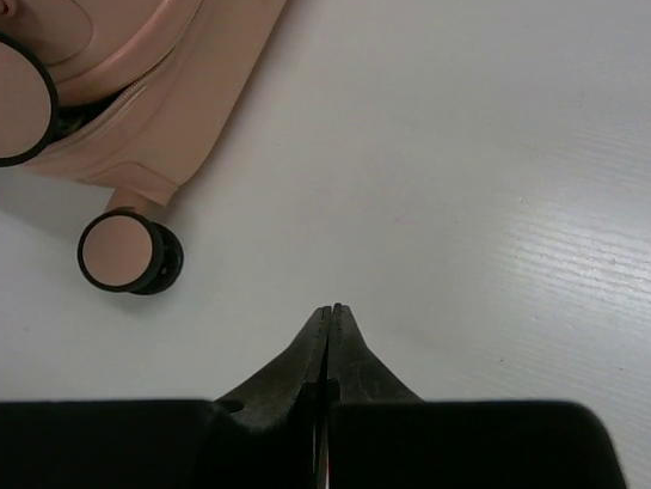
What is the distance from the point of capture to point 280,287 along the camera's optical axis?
0.324m

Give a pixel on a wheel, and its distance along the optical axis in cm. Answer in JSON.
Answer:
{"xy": [127, 254], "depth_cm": 31.7}

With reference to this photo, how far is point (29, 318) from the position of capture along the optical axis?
0.387 metres

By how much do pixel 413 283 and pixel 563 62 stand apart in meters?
0.174

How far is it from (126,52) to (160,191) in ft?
0.370

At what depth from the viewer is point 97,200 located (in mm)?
397

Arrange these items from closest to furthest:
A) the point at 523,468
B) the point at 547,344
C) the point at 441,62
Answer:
the point at 523,468
the point at 547,344
the point at 441,62

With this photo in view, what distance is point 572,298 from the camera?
0.858 ft

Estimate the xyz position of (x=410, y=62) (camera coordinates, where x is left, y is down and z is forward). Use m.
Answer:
(-0.061, -0.130, 0.337)

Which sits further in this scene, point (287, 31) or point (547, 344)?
point (287, 31)

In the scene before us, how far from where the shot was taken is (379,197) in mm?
318

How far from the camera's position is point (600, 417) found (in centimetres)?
24.2

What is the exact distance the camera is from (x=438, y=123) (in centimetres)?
31.7

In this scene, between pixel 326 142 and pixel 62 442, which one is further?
pixel 326 142

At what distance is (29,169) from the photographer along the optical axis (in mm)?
275

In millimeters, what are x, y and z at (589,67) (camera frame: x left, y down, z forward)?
(-169, -113, 293)

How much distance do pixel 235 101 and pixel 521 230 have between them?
0.225m

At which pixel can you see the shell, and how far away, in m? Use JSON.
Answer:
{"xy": [145, 38], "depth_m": 0.261}

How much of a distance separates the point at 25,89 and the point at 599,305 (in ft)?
1.011
